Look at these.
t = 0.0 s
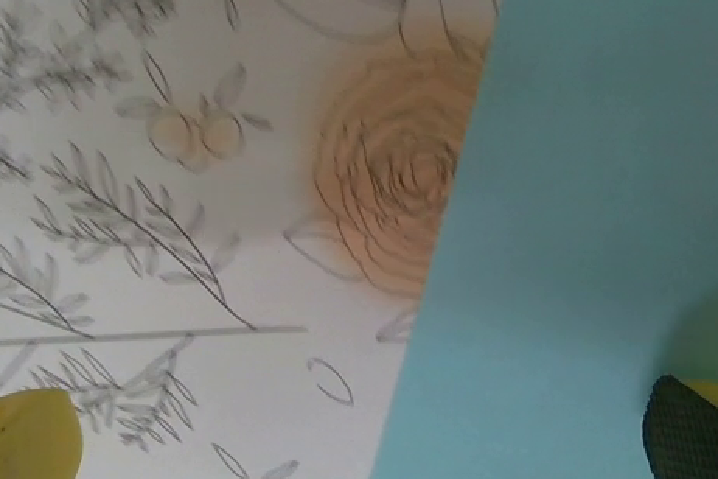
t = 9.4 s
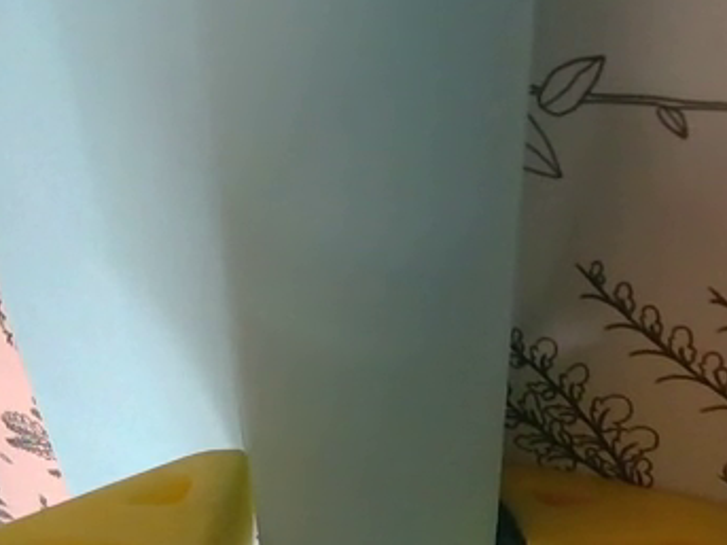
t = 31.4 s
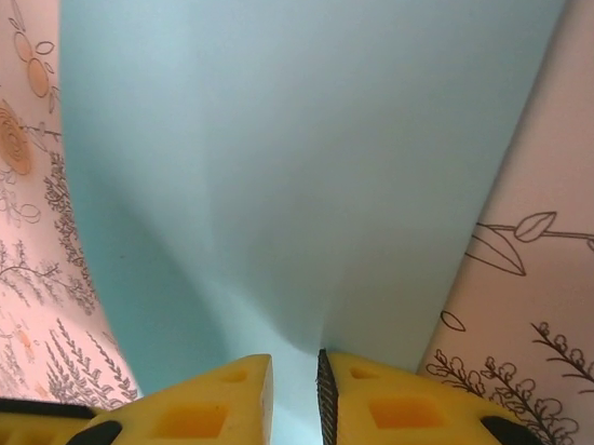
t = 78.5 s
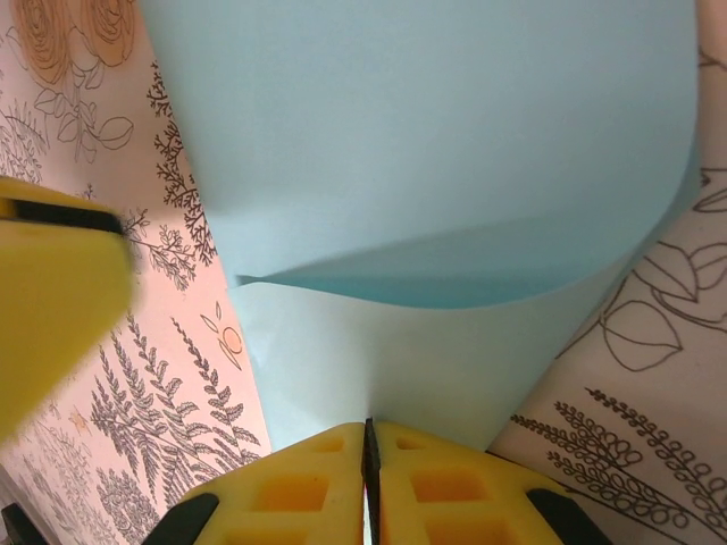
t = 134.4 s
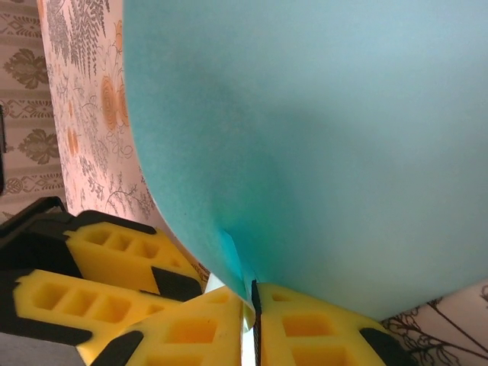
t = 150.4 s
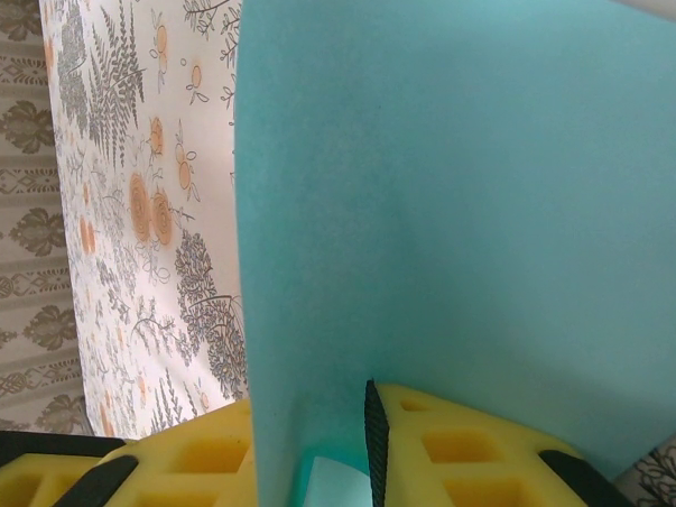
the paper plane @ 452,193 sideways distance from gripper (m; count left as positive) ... -0.020
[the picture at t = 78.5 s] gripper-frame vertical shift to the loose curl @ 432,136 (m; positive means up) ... +0.062
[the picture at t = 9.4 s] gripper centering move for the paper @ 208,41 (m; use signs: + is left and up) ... +0.015, +0.050
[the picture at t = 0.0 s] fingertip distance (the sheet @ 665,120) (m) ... 0.063
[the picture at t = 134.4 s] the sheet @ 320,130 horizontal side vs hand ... right
